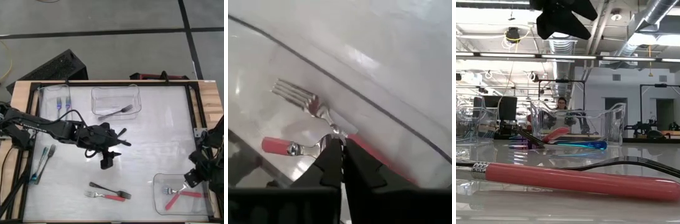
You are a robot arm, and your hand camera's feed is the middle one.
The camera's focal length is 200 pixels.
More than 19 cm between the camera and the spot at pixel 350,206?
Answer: no
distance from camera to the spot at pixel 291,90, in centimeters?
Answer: about 25.0 cm
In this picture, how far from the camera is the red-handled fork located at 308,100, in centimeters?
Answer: about 24.2 cm
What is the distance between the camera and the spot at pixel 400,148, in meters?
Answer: about 0.213 m
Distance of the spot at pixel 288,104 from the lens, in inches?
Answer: about 10.1 in
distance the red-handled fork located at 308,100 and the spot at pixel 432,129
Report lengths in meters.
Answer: about 0.137 m
